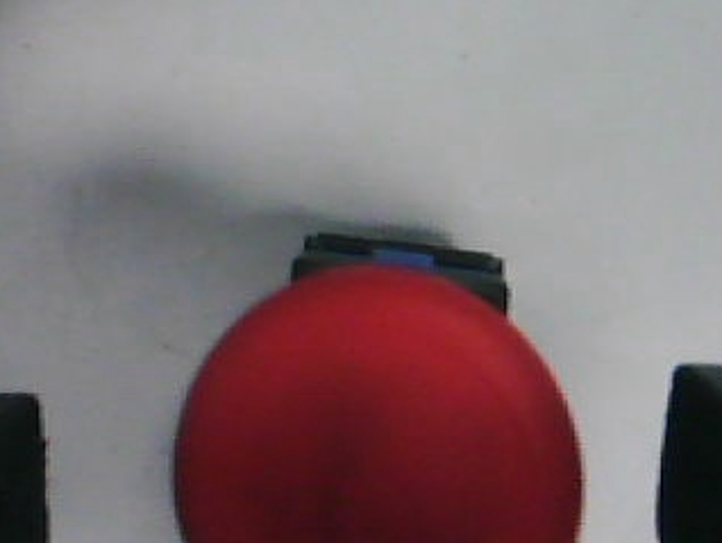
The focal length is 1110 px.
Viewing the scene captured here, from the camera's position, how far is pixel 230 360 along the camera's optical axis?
11.5cm

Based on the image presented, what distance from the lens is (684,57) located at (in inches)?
7.06

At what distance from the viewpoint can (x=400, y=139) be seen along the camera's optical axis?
183 millimetres

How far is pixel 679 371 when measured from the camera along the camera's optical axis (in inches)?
4.50

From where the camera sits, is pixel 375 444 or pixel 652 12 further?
pixel 652 12

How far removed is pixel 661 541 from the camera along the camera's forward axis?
0.386ft

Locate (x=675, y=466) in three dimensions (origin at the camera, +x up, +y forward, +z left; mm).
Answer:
(-19, 114, -31)

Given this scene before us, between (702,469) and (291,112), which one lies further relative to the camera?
(291,112)

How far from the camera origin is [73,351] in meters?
0.189

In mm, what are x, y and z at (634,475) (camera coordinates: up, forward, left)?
(-33, 185, -44)

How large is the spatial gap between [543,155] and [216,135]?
5.5 centimetres

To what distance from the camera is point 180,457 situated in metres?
0.116

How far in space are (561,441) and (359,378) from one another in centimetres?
2.2

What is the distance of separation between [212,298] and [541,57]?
6.8 cm

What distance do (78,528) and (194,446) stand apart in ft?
0.282

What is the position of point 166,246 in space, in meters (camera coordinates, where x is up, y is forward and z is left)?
(0.004, 0.187, 0.033)

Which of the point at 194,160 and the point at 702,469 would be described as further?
the point at 194,160

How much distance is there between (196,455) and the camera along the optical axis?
115 millimetres

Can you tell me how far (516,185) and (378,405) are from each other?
81mm

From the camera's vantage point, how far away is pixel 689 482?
0.362 ft
